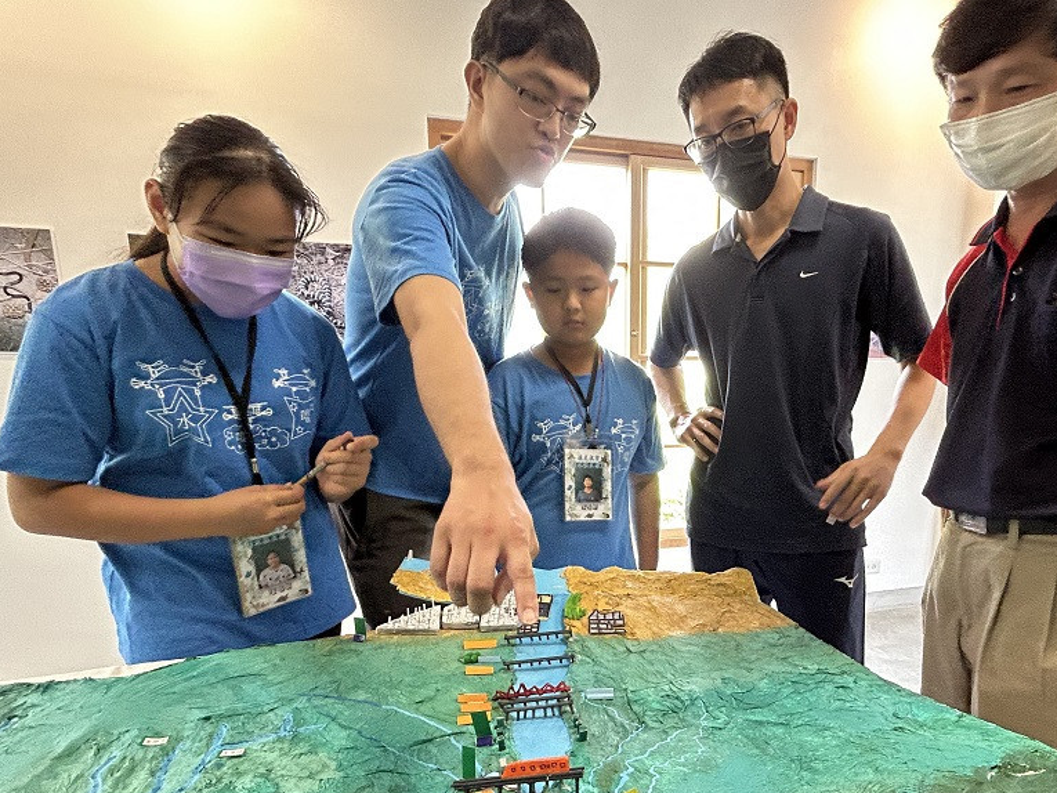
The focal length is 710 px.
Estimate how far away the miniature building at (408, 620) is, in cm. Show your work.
Edges: (374, 628), (441, 625)
True size ≈ 13.0 cm
Size in the image = √((441 − 374)² + (628 − 625)²) = 67 px
Depth = focal length × true size / size in the image = 710 × 13.0 / 67 = 137.8 cm
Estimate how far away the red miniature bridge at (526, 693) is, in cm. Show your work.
Edges: (491, 696), (571, 687)
True size ≈ 12.5 cm
Size in the image = √((571 − 491)² + (696 − 687)²) = 81 px
Depth = focal length × true size / size in the image = 710 × 12.5 / 81 = 109.6 cm
